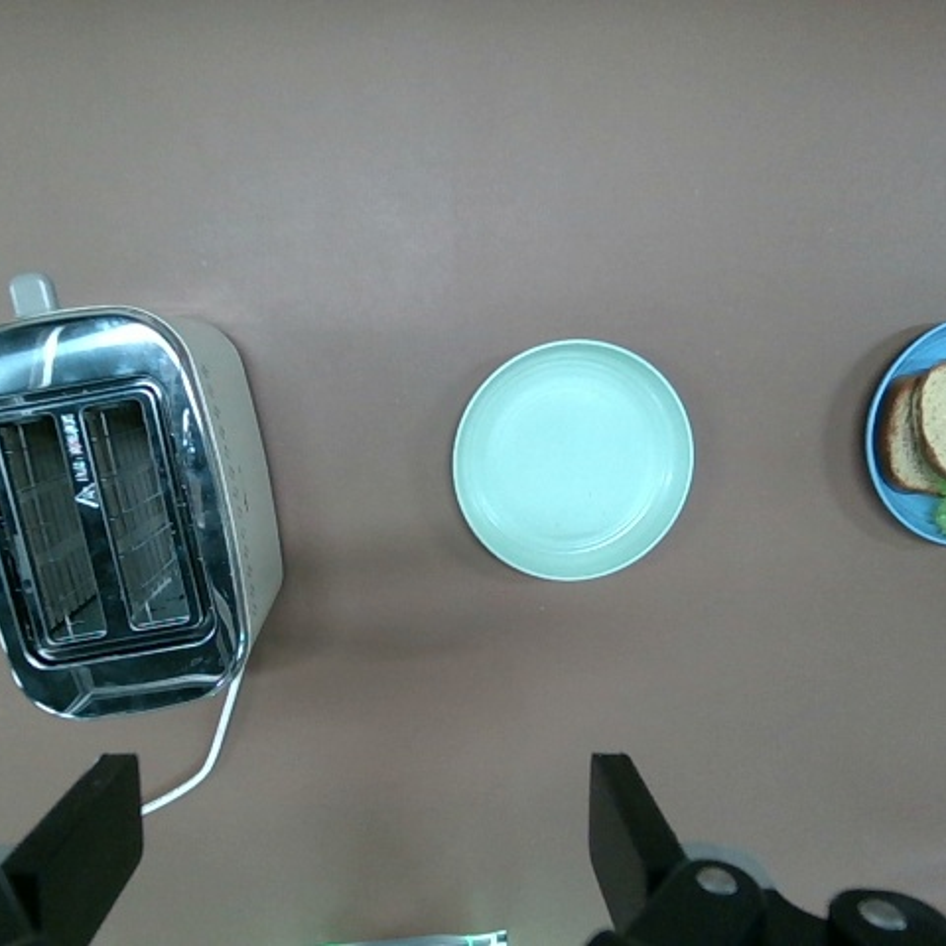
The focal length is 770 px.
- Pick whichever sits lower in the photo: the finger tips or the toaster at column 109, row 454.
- the finger tips
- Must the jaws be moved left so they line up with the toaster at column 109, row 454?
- yes
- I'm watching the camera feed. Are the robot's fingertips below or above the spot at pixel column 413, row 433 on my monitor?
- below
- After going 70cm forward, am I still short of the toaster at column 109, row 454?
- no
